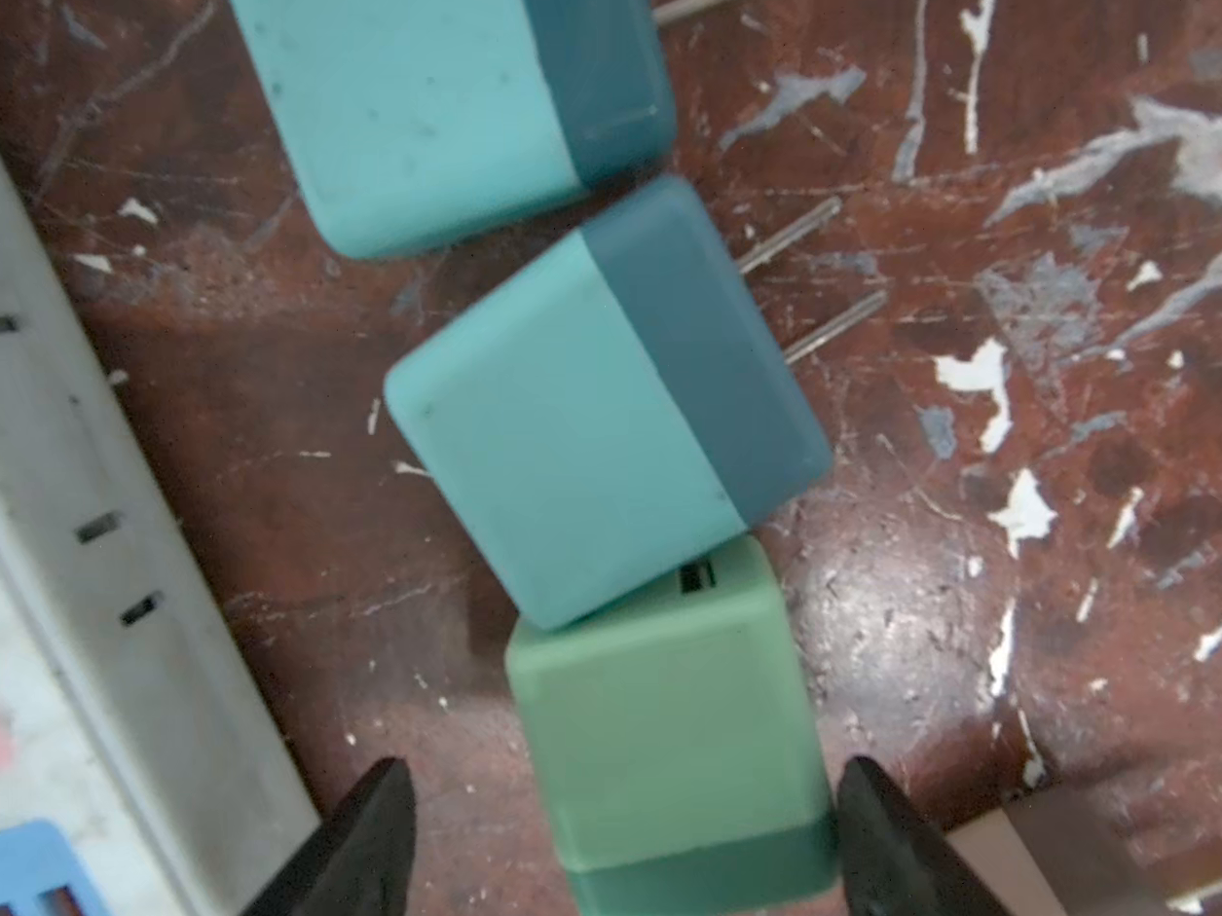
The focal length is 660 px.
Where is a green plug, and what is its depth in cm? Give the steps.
Pixel: (665, 733)
Edge pixels: (537, 783), (812, 707)
Size in pixels = √((812 − 537)² + (783 − 707)²) = 285 px
Actual size ≈ 4.0 cm
Depth = focal length × actual size ÷ size in pixels = 660 × 4.0 ÷ 285 = 9.3 cm
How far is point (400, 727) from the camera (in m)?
0.121
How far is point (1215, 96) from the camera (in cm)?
9.5
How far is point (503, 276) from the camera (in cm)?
10.3
